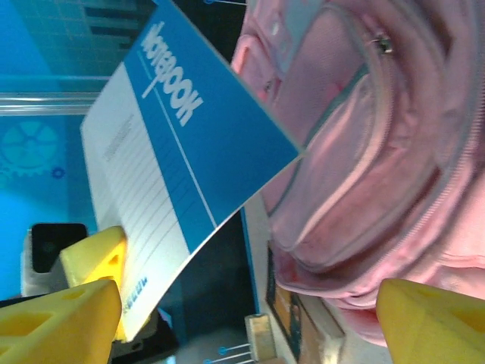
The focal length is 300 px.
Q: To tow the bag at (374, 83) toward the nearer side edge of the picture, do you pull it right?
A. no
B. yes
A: B.
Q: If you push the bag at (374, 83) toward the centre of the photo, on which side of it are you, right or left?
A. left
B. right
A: B.
